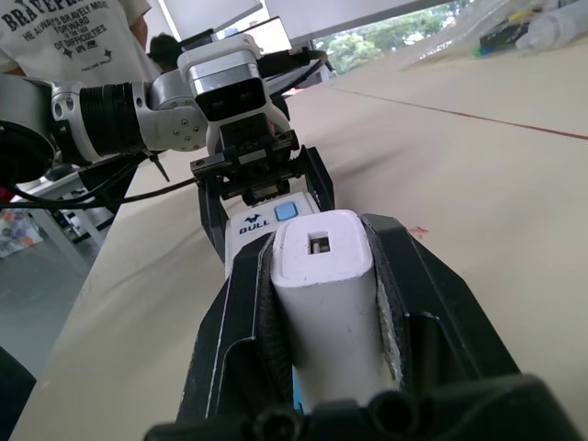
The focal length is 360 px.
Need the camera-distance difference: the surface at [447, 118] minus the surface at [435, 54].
Something like -0.203 metres.
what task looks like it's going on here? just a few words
two robot arms handling white plastic devices
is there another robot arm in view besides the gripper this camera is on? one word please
yes
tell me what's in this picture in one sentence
a black gripper holds a white plastic object over a pale tabletop while a second robot arm grips a white item labeled bull, with a person in a white printed t-shirt in the background.
